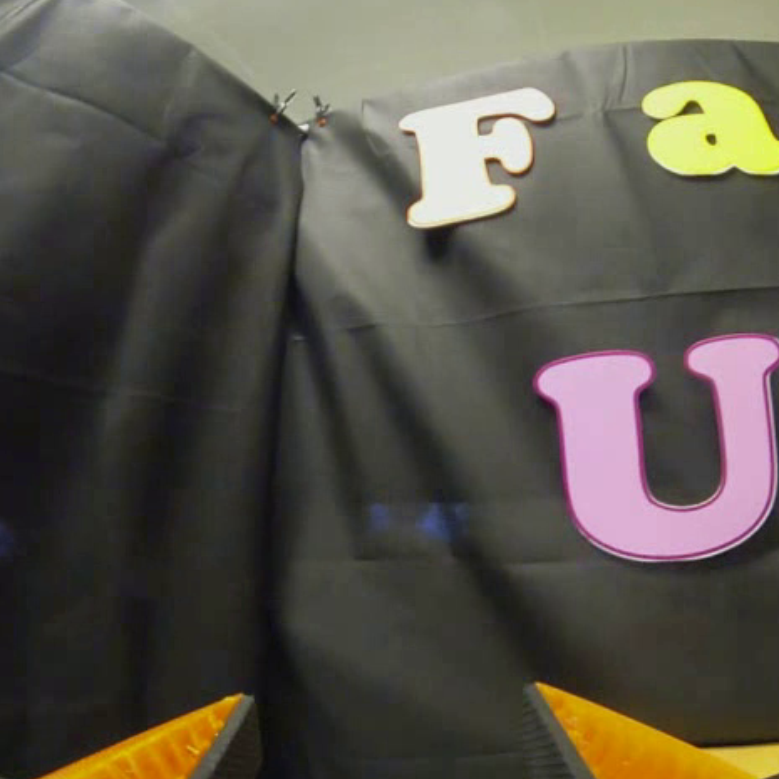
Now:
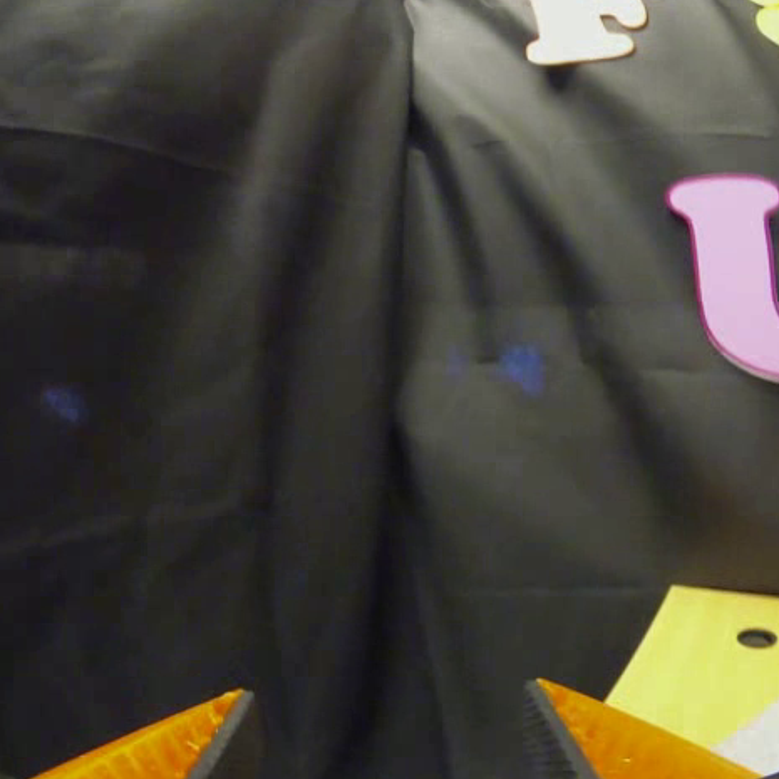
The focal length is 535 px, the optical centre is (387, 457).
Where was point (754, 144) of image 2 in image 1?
[629, 308]
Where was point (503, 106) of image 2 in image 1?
[380, 280]
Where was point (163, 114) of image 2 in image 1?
[27, 333]
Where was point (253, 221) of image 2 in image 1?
[114, 439]
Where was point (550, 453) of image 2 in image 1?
[423, 639]
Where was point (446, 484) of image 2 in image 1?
[326, 668]
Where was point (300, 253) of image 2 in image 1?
[164, 464]
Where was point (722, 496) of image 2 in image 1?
[599, 673]
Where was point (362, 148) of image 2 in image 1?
[237, 342]
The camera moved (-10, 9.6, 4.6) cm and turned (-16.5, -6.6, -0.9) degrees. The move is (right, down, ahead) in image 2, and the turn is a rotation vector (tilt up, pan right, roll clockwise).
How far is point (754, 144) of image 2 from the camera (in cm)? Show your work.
Match in image 1: (629, 308)
Lens distortion: too large to triangulate
Estimated depth ≈ 50.5 cm
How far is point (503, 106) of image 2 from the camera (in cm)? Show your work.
Match in image 1: (380, 280)
Lens distortion: too large to triangulate
Estimated depth ≈ 69.6 cm
